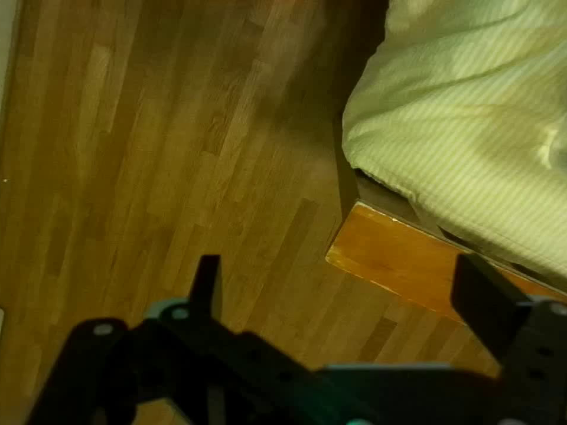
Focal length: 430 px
Ranking the point at (494, 307) and the point at (548, 348) by depth, the farther comes out as the point at (494, 307).
Taking depth into account, the point at (160, 368) and the point at (416, 373) are 6.4 cm apart.
Looking at the point at (160, 368) and the point at (516, 375), the one further back is the point at (160, 368).
